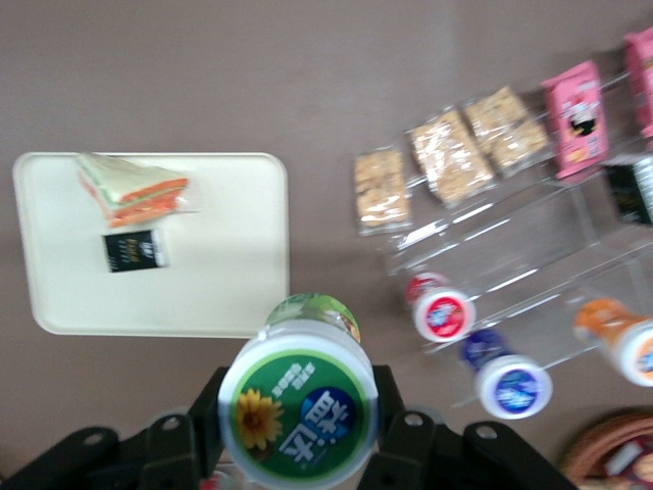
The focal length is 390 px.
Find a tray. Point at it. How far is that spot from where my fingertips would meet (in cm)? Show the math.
Where the fingertips would meet: pixel (306, 380), depth: about 15.5 cm
Tray: pixel (218, 288), depth: about 57.2 cm
Ahead = object depth - fingertip depth = 57.2 - 15.5 = 41.7 cm
Right of the fingertips: about -15.3 cm
Down from the fingertips: about 0.9 cm
Total distance = sqrt(ahead^2 + right^2 + down^2) = sqrt(41.7^2 + (-15.3)^2 + 0.9^2) = 44.4 cm
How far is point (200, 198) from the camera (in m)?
0.548
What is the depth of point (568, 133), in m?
0.458
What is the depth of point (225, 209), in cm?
55.0
